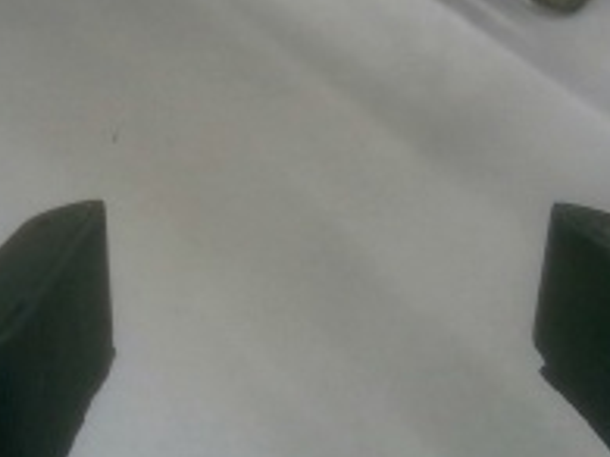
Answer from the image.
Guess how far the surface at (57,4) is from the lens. 25.6 cm
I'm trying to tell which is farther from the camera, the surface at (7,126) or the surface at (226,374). the surface at (7,126)
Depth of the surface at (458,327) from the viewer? 20.2 cm
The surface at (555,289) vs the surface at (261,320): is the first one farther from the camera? no
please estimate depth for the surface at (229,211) 21.8 cm
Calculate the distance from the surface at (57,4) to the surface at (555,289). 22.5 cm
